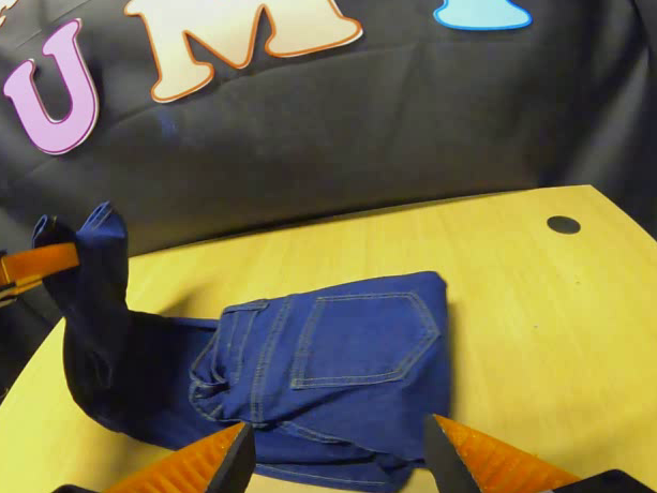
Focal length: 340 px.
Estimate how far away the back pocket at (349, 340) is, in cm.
32.1
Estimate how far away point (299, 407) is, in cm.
28.9
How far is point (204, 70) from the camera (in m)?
0.466
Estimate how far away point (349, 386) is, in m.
0.282
